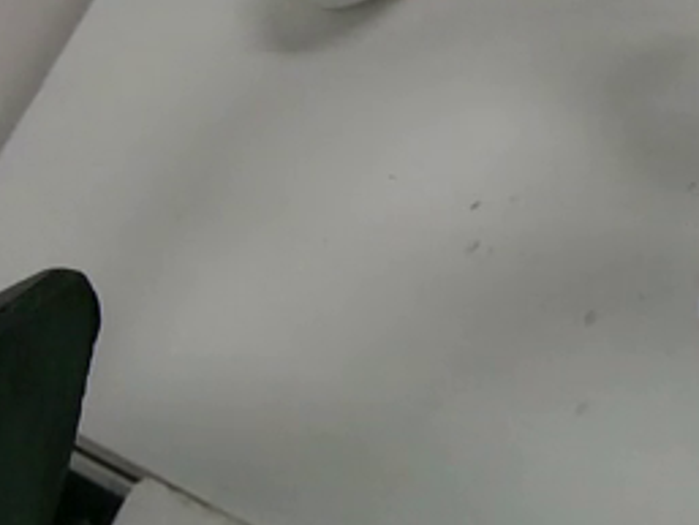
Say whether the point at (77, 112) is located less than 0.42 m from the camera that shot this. no
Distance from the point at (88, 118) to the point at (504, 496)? 535 mm
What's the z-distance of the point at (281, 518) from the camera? 591 mm
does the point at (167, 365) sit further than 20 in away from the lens yes
